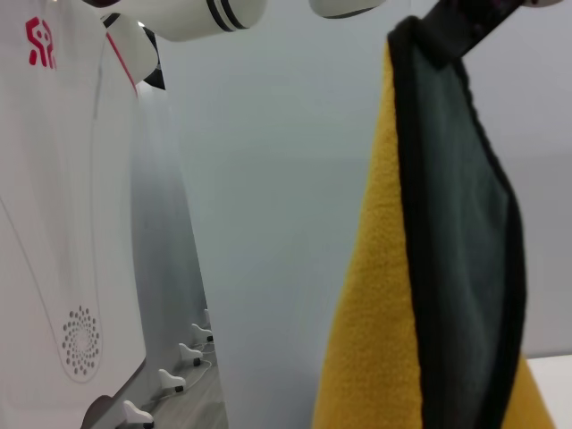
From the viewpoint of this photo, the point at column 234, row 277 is 91.6 centimetres away.
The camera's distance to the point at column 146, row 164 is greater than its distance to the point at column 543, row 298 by 218.8 centimetres.
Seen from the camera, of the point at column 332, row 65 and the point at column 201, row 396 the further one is the point at column 201, row 396.
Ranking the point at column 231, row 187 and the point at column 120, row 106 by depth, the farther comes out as the point at column 231, row 187.
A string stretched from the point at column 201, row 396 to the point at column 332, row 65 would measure 222.1 centimetres.
